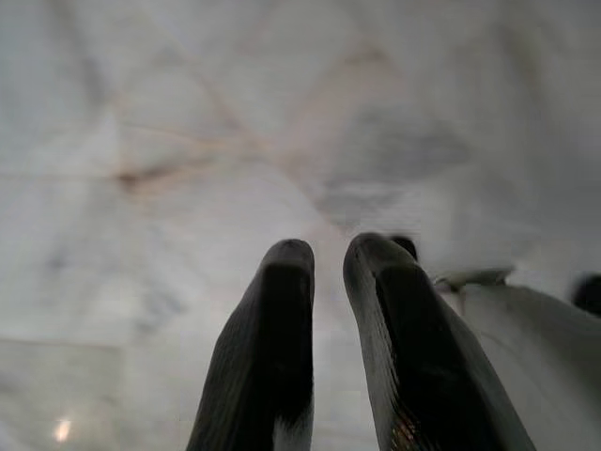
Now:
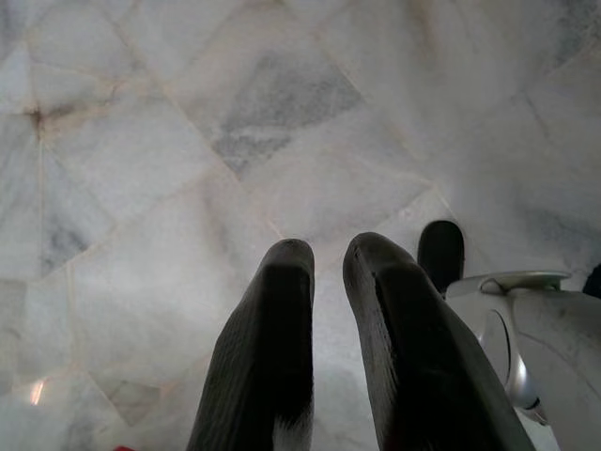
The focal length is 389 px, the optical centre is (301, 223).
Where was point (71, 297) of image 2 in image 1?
[170, 361]
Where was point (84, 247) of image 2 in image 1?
[181, 309]
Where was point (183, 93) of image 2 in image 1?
[281, 151]
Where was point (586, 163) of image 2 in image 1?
out of view
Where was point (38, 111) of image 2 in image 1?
[129, 174]
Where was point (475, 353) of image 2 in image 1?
on the gripper
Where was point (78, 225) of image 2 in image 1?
[174, 288]
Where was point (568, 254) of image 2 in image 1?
out of view
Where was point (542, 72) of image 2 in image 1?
out of view
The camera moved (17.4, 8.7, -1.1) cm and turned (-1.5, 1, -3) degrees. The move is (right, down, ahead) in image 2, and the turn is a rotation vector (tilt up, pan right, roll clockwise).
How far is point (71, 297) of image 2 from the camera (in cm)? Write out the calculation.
In image 1: (170, 361)
Lens distortion: small
Corrected for the turn = (170, 361) rotated by (1.5, -1, 3) degrees = (157, 343)
Parallax in x = 157 - 71 = 86 px
Pixels from centre = 157 - 301 = -144 px
Depth = (focal length * move right - pixels from centre * move ahead) / parallax = (389 * 17.4 - (-144) * (-1.1)) / 86 = (6768.6 - 158.4) / 86 = 6610.2 / 86 = 76.9 cm
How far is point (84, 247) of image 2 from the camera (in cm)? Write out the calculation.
In image 1: (181, 309)
Lens distortion: small
Corrected for the turn = (181, 309) rotated by (1.5, -1, 3) degrees = (170, 292)
Parallax in x = 170 - 84 = 86 px
Pixels from centre = 170 - 301 = -131 px
Depth = (focal length * move right - pixels from centre * move ahead) / parallax = (389 * 17.4 - (-131) * (-1.1)) / 86 = (6768.6 - 144.1) / 86 = 6624.5 / 86 = 77.0 cm
